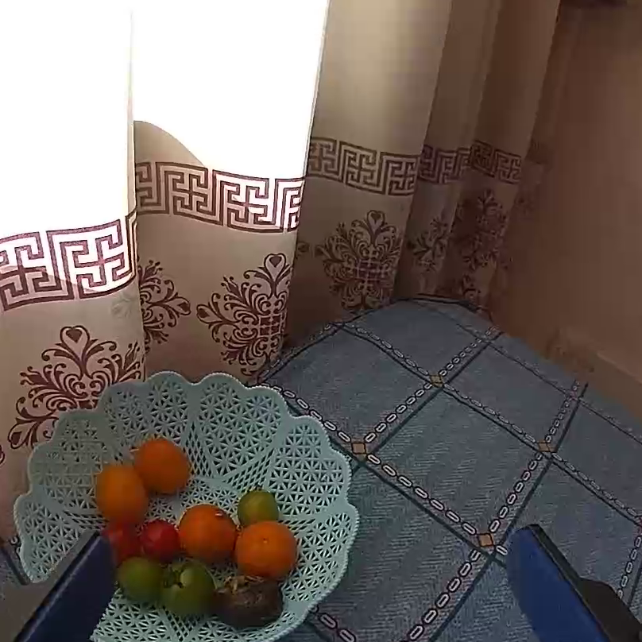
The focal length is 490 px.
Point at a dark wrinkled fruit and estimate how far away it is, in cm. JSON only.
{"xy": [243, 602], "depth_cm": 25.5}
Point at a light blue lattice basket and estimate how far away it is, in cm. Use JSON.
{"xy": [238, 433], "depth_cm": 36.8}
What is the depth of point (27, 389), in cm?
30.7
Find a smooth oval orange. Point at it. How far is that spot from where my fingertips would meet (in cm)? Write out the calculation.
Where the fingertips would meet: pixel (316, 528), depth ≈ 12.9 cm
Smooth oval orange: pixel (265, 551), depth ≈ 28.5 cm
Ahead = object depth − fingertip depth = 28.5 − 12.9 = 15.6 cm
Right of the fingertips ≈ -2.9 cm
Down from the fingertips ≈ 5.9 cm
Total distance = √(ahead² + right² + down²) = √(15.6² + (-2.9)² + 5.9²) = 16.9 cm
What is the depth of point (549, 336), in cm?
111.1
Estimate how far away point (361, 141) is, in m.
0.477
